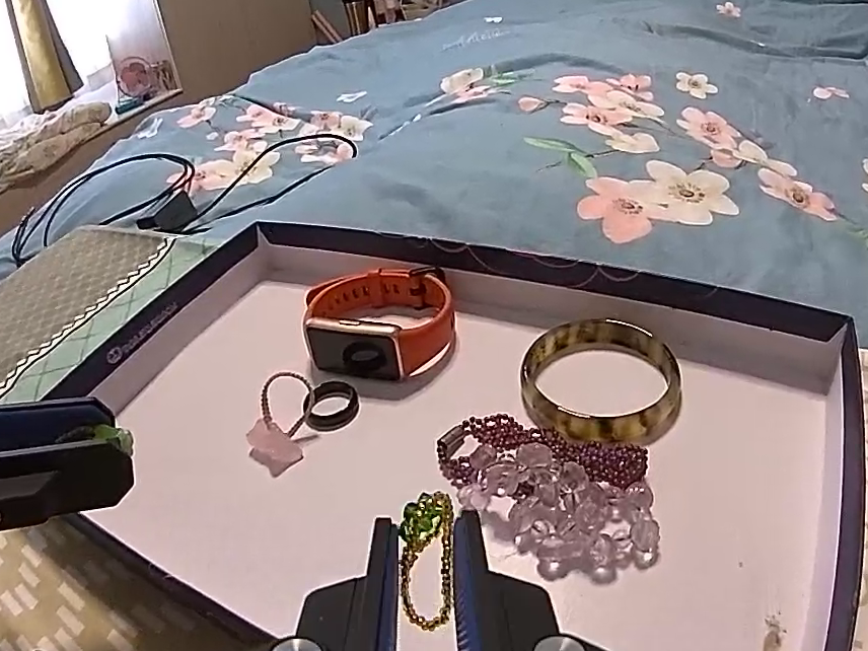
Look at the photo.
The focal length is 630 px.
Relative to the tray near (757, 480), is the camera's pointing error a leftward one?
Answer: yes
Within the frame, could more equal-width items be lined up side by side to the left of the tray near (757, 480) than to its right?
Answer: yes
